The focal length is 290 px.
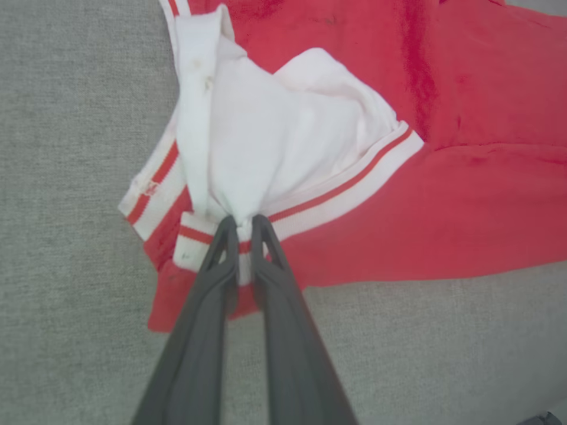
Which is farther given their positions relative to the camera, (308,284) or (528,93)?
(528,93)

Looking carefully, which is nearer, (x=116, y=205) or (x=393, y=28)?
(x=116, y=205)

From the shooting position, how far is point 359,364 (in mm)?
176

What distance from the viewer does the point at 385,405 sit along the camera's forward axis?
0.592ft

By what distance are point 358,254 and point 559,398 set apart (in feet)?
0.737

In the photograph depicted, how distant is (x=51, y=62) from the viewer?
0.467 feet

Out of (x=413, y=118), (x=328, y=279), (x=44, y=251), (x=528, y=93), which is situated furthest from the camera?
(x=528, y=93)

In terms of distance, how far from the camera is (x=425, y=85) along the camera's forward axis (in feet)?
0.694

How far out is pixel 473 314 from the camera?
208 mm

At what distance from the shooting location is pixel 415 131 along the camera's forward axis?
0.201 m

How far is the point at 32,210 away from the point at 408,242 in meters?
0.208

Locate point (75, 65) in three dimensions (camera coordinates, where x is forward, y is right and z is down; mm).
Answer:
(146, -114, -81)

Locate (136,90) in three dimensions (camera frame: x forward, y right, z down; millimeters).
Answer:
(153, -82, -68)

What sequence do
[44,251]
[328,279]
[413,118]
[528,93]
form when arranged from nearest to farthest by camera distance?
[44,251]
[328,279]
[413,118]
[528,93]

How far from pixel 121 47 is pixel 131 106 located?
0.127ft

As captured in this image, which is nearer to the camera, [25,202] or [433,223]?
[25,202]

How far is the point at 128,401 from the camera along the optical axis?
0.438ft

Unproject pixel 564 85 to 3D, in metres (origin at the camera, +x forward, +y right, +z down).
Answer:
(0.276, 0.265, -0.120)

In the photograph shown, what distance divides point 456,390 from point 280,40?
260mm

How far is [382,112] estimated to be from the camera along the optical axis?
0.169 m

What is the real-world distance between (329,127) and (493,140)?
6.30 inches

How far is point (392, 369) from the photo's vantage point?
0.184 metres

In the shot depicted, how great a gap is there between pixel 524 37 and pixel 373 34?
17.7 centimetres
